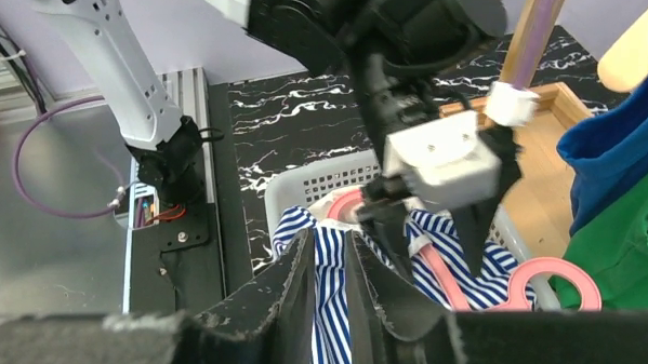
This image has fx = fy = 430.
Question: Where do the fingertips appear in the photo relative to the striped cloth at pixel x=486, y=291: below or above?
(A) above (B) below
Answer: A

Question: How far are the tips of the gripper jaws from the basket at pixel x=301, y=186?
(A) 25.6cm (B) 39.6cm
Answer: B

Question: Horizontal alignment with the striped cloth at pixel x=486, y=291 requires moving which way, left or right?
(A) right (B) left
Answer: A

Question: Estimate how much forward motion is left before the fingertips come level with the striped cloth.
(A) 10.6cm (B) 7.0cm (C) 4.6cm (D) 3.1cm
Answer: A

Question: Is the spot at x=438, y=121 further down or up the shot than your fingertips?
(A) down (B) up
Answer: B

